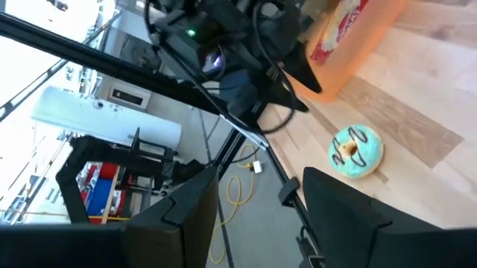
[request] What distance along the pointing axis separates the jaws from the donut at <357, 151> (centimetres)?
[reply] Around 22.2 centimeters
[request] Find the left/right offset of the donut at <357, 151> relative to the tips of the gripper. Give it in centimetres.
[reply] Right 16.0 centimeters
